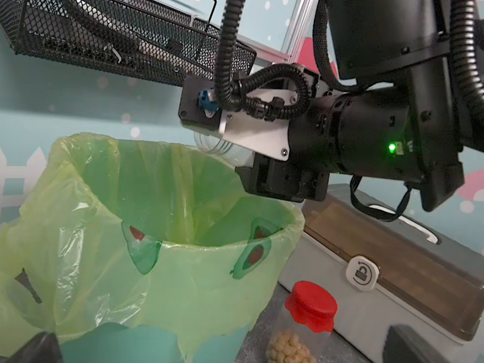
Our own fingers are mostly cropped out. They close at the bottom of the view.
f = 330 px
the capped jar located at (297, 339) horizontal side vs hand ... Right.
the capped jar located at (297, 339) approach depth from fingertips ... 24.8 centimetres.
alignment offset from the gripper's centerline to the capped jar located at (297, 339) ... Right 11.0 centimetres, then down 32.4 centimetres.
